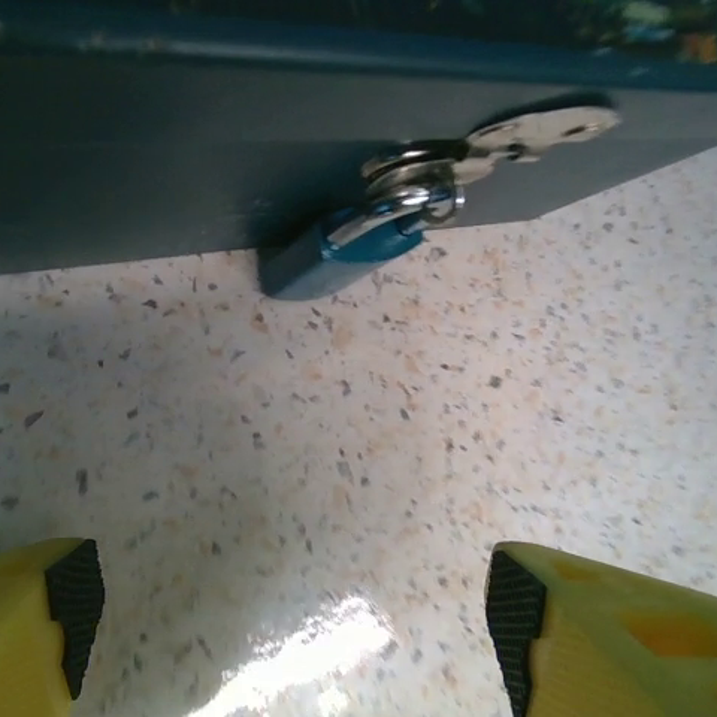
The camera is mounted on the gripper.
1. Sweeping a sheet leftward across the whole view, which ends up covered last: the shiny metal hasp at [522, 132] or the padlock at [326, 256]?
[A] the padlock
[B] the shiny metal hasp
A
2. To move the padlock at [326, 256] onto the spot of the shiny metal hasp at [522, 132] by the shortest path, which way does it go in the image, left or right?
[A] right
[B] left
A
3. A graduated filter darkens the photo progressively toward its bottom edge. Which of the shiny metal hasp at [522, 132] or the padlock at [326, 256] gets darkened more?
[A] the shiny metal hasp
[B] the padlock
B
